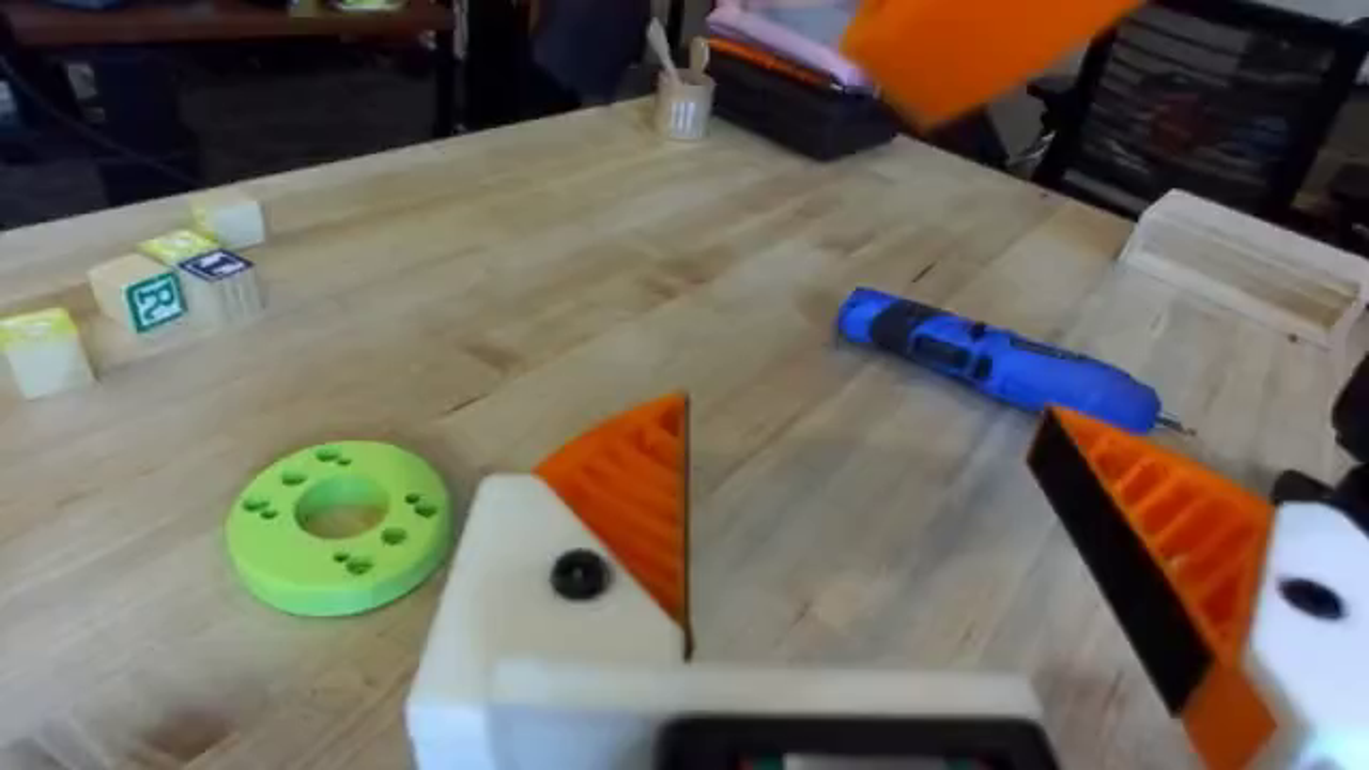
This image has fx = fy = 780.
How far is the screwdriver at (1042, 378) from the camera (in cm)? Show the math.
Actual size ≈ 25.1 cm
Opposite edges: (839, 312), (1180, 423)
Size in pixels = √((1180 - 839)² + (423 - 312)²) = 359 px
Distance = focal length · actual size / size in pixels = 780 · 25.1 / 359 = 54.5 cm
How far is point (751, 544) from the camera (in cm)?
39.2
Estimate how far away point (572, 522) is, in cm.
11.4
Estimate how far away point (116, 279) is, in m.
0.44
